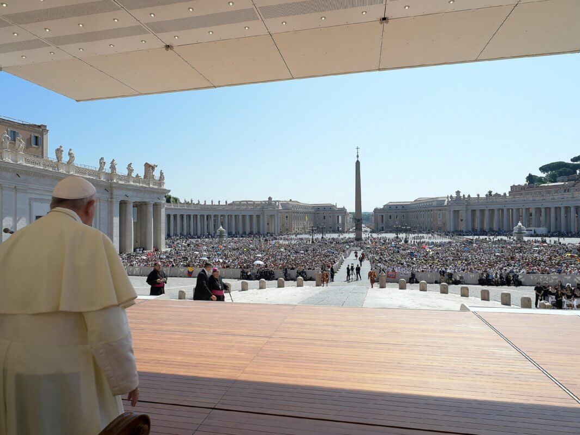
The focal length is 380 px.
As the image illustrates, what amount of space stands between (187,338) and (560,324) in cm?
609

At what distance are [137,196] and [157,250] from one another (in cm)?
744

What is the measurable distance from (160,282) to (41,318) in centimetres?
865

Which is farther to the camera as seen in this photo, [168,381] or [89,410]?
[168,381]

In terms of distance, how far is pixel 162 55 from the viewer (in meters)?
5.84

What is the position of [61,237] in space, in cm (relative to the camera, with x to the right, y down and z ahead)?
(-122, 11, 203)

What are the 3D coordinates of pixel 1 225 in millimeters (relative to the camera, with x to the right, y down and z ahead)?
(-20239, 578, 26710)

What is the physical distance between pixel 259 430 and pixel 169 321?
13.4 ft

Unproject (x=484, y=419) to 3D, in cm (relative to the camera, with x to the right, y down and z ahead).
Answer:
(167, 174, 325)

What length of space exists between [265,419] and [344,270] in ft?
103

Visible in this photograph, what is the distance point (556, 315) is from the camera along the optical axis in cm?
699

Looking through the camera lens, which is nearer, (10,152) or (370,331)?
(370,331)

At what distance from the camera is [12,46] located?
17.8 ft

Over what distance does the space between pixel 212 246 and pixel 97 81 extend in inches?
1849

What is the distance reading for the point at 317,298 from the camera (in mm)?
13573

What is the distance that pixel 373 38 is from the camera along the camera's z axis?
17.4 ft

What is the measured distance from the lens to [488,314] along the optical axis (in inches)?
276

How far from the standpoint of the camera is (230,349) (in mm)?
5160

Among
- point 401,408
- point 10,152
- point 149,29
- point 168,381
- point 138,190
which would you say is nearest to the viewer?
point 401,408

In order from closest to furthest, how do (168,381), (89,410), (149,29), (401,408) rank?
(89,410), (401,408), (168,381), (149,29)

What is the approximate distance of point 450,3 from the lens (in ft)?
14.5

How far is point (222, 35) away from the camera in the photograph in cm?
525

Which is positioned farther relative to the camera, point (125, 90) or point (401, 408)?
point (125, 90)
